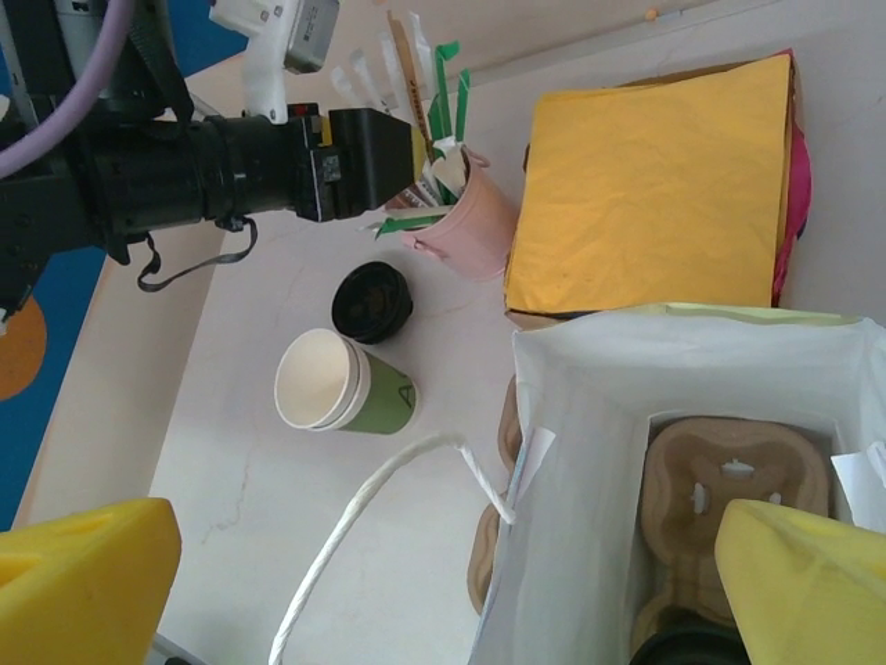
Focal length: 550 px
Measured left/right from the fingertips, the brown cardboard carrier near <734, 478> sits 20 cm right.
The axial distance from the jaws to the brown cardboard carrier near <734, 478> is 23 cm.
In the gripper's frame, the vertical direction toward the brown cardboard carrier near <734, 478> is down.
